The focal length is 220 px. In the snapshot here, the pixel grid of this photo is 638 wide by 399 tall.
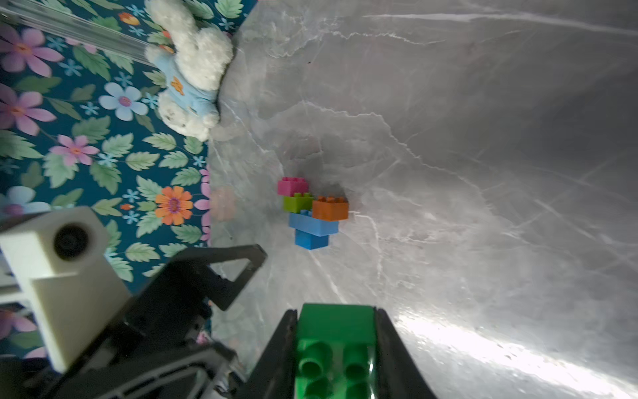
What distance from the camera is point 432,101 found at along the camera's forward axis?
0.20 m

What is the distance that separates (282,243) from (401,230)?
214mm

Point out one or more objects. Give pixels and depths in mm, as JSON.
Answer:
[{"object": "table", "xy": [448, 138], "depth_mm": 191}, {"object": "orange brick", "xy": [330, 207], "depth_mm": 249}, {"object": "green brick", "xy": [333, 332], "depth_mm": 83}]

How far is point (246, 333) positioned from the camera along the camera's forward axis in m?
0.46

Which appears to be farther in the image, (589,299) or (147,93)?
(147,93)

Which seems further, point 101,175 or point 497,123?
point 101,175

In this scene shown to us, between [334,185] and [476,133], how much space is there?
0.16 metres

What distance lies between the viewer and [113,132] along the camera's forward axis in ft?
1.80

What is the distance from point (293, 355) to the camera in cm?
8.1

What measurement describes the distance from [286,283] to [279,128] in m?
0.24

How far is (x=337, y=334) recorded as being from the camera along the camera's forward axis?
0.08 m

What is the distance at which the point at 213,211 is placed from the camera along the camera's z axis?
0.61 m

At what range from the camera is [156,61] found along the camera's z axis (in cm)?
52.7

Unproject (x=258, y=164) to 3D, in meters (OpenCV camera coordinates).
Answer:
(-0.137, -0.054, 0.428)

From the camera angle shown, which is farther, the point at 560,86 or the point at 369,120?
the point at 369,120

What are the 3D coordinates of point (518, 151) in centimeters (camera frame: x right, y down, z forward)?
(13.3, -2.8, 15.8)

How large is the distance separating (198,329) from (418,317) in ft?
0.65

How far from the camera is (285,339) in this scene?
0.07m
